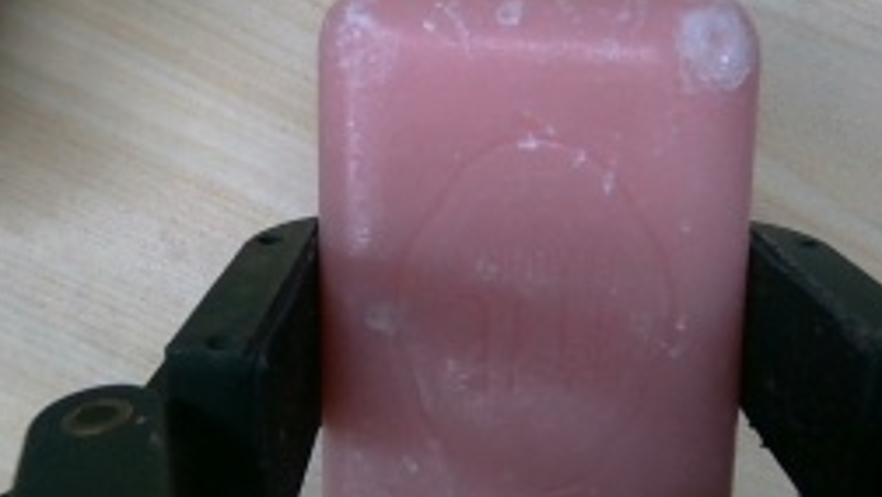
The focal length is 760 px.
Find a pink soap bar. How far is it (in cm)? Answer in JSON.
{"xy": [540, 110], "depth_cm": 8.4}
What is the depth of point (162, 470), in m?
0.060
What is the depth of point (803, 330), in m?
0.081
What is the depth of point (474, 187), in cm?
8.6
